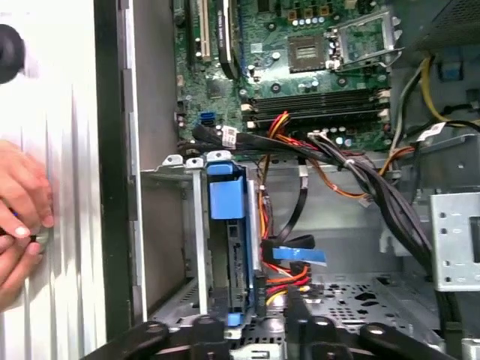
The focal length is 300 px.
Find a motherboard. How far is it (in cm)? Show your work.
Pixel: (256, 60)
Endpoints: (176, 75), (388, 75)
Span in the image = 388 - 176 = 212 px
Actual span: about 24.6 cm
Depth = focal length * actual span / span in the image = 300 * 24.6 / 212 = 34.8 cm
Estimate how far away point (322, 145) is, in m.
0.290
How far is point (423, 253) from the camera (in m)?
0.215
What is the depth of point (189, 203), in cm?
37.0
